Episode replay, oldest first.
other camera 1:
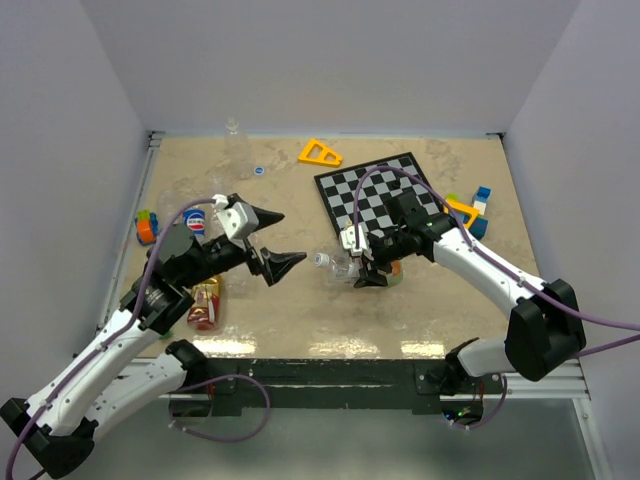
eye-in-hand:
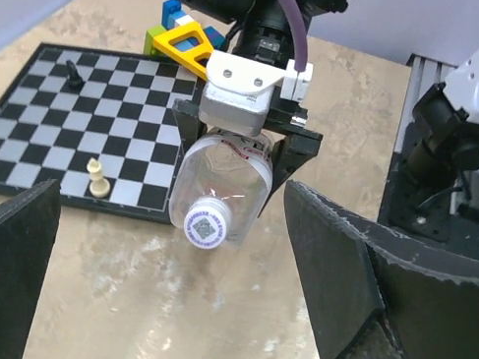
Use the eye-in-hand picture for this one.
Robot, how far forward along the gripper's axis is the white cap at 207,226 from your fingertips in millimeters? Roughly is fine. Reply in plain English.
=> The white cap at 207,226 is 37mm ahead.
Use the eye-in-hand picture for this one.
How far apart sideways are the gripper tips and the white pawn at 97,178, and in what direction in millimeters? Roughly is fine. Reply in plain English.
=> Should be 106mm left.
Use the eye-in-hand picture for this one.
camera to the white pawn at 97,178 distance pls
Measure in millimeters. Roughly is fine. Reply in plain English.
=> It's roughly 468mm from the lens.
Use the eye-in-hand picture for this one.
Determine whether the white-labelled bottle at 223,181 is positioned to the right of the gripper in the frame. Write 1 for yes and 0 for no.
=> 1
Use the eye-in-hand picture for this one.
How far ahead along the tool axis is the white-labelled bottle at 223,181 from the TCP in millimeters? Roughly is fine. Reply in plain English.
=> About 84mm.
